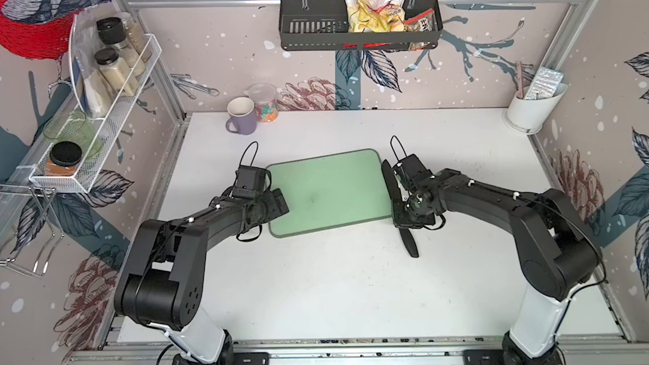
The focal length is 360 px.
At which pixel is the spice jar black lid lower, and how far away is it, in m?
(111, 66), 0.765 m
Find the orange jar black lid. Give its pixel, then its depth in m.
(64, 157), 0.605 m
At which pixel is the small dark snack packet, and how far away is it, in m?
(425, 22), 0.870 m
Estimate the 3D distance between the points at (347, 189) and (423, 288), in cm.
32.0
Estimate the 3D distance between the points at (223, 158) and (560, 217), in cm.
88.6
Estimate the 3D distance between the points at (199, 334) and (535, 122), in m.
1.07
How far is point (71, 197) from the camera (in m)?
0.79
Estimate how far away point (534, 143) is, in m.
1.20
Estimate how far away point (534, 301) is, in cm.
56.1
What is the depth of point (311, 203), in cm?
99.6
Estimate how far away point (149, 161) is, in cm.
114.2
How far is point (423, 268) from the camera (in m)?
0.89
